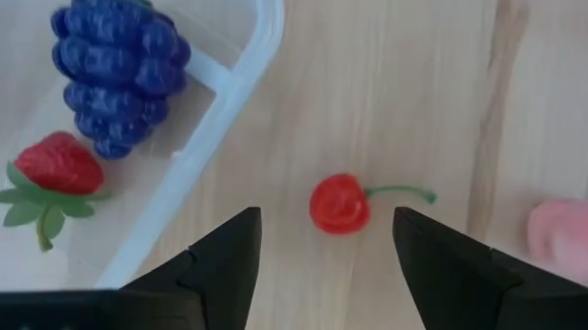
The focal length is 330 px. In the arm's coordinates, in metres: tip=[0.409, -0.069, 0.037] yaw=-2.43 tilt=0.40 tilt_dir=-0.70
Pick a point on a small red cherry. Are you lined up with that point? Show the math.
Small red cherry: at (338, 205)
Going straight down, the gripper lands at: (329, 216)
Offset right in the picture ≈ 0.003 m
Offset up in the picture ≈ 0.005 m
Picture right, in the arm's axes = (cos(yaw), sin(yaw)) = (cos(-2.43), sin(-2.43)) = (-0.757, -0.653)
Picture up, in the arm's axes = (-sin(yaw), cos(yaw)) = (0.653, -0.757)
Move = offset right × picture right + offset up × picture up = 0.003 × (-0.757, -0.653) + 0.005 × (0.653, -0.757) = (0.001, -0.006) m
Goal = tip + move = (0.409, -0.069) + (0.001, -0.006) = (0.410, -0.075) m
Distance to move = √(0.001² + (-0.006)²) = 0.006 m
Lined up (within 0.02 m)? 0.006 < 0.02, so yes
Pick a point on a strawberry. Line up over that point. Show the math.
Strawberry: at (58, 166)
Going straight down, the gripper lands at: (329, 216)
Offset right in the picture ≈ -0.114 m
Offset up in the picture ≈ 0.021 m
Picture right, in the arm's axes = (cos(yaw), sin(yaw)) = (cos(-2.43), sin(-2.43)) = (-0.757, -0.653)
Picture up, in the arm's axes = (-sin(yaw), cos(yaw)) = (0.653, -0.757)
Move = offset right × picture right + offset up × picture up = -0.114 × (-0.757, -0.653) + 0.021 × (0.653, -0.757) = (0.100, 0.059) m
Goal = tip + move = (0.409, -0.069) + (0.100, 0.059) = (0.509, -0.010) m
Distance to move = √(0.100² + 0.059²) = 0.116 m
Lined up before moving (within 0.02 m)? 0.116 ≥ 0.02, so no
